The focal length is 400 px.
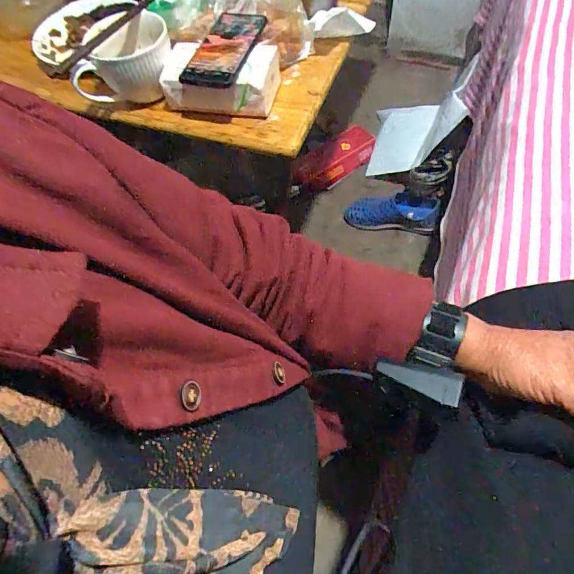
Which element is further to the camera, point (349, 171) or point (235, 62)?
point (349, 171)

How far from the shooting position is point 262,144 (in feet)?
1.967

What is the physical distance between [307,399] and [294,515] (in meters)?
0.095

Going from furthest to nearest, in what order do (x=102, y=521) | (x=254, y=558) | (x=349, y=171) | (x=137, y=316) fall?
(x=349, y=171)
(x=254, y=558)
(x=137, y=316)
(x=102, y=521)

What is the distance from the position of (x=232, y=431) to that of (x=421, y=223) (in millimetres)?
1037

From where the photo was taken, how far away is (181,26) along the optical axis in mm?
777

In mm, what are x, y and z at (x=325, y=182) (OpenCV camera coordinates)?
(130, -350, 1347)

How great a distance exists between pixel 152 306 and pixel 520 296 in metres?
0.369

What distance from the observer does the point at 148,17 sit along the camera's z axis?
0.650 meters

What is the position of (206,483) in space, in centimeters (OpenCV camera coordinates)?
(-4.5, 10.9, 22.4)

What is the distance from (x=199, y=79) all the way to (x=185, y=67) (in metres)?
0.033

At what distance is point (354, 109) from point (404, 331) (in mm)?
1379

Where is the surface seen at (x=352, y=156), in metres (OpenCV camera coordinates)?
(0.217, -0.433, 1.334)

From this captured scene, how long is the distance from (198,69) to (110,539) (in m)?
0.613

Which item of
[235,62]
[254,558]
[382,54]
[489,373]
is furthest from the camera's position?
[382,54]

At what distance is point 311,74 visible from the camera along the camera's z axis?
0.688 metres

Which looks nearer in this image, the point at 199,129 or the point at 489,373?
the point at 489,373

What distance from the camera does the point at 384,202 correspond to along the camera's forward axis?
1186 mm

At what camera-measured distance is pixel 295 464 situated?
319 millimetres

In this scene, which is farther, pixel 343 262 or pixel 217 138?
pixel 217 138

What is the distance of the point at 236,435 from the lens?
0.247 meters

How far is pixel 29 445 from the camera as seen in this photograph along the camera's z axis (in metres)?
0.154

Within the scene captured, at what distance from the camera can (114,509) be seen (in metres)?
0.172
